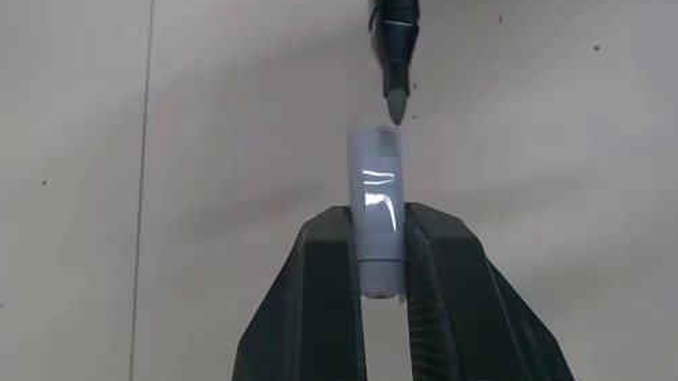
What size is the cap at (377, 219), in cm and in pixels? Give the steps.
True span ≈ 3.1 cm
Edges: (372, 127), (383, 298)
Apparent span = sqrt((383 - 372)^2 + (298 - 127)^2) = 171 px
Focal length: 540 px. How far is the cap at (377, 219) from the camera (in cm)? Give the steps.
Distance from the camera = focal length * true span / apparent span = 540 * 3.1 / 171 = 9.8 cm
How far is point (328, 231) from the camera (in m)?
0.09
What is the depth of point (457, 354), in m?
0.06
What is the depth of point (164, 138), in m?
0.27
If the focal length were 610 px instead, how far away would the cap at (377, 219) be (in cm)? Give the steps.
Distance from the camera = focal length * true span / apparent span = 610 * 3.1 / 171 = 11.1 cm
